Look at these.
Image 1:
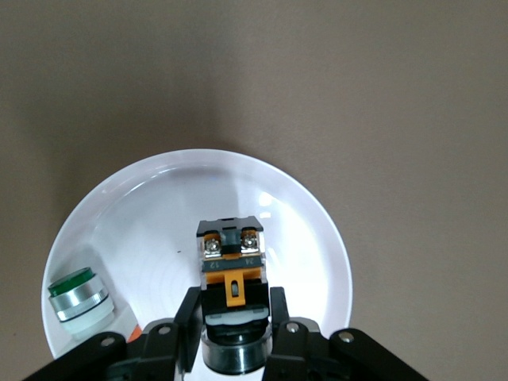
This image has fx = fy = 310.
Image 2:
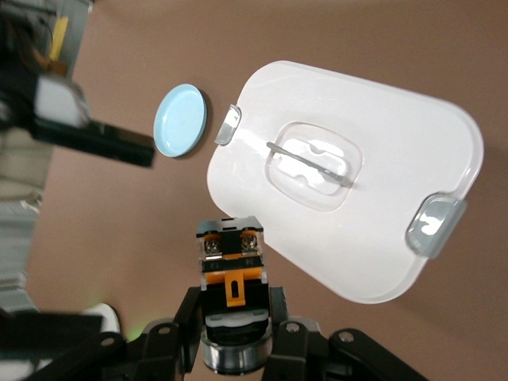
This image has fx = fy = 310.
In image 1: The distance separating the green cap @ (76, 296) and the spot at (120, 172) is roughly 7.1 cm.
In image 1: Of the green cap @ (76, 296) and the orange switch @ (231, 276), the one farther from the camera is the green cap.
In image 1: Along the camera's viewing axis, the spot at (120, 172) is 16.7 cm out.
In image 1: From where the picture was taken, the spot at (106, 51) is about 17.9 cm away.
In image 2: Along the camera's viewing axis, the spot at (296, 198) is 39.2 cm out.
